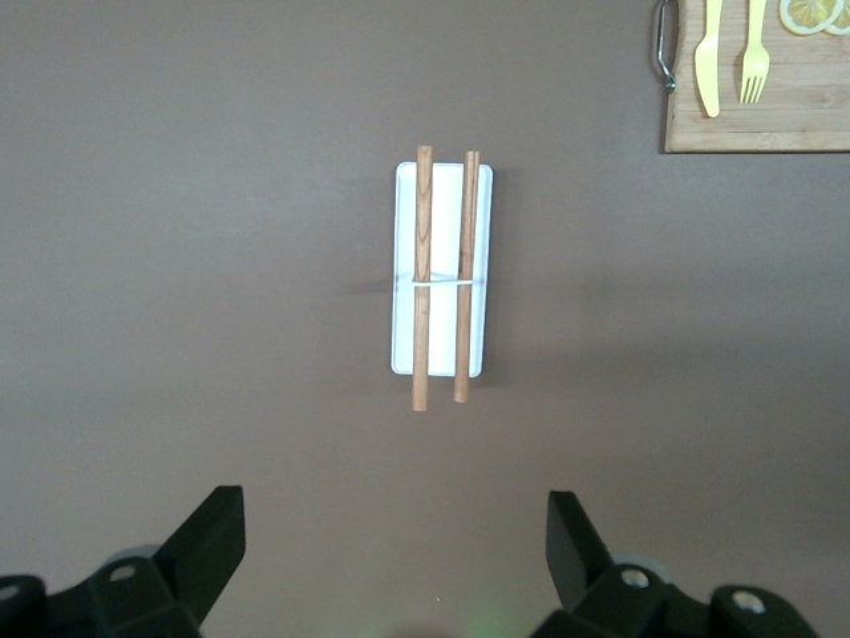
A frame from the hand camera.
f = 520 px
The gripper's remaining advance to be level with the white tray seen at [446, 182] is 0.40 m.
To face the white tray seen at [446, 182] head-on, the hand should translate 0.03 m to the right and 0.18 m up.
